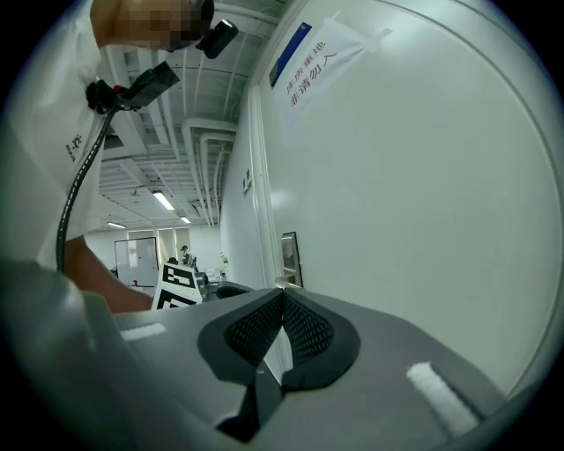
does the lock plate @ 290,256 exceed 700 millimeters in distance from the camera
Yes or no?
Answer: no
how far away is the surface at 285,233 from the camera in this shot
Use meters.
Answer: Roughly 0.390 meters.
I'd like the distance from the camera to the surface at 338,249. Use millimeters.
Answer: Maybe 221 millimeters.
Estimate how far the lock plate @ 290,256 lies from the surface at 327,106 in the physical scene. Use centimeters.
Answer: I'd say 36.3 centimeters.
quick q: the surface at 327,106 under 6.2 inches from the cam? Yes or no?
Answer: no
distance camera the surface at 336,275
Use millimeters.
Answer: The camera is 227 millimeters from the surface at 336,275.
